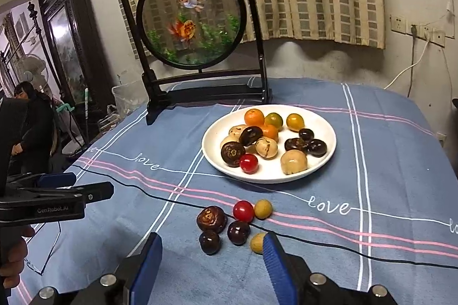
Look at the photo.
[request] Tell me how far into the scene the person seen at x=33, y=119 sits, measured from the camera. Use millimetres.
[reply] 1322 mm
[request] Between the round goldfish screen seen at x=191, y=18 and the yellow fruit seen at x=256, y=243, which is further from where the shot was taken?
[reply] the round goldfish screen
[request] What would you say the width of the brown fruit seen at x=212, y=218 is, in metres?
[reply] 0.041 m
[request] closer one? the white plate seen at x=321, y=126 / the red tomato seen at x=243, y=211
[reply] the red tomato
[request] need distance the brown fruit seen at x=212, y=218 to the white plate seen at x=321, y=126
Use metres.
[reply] 0.290 m
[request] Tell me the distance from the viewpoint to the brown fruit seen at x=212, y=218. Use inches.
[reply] 11.8 in
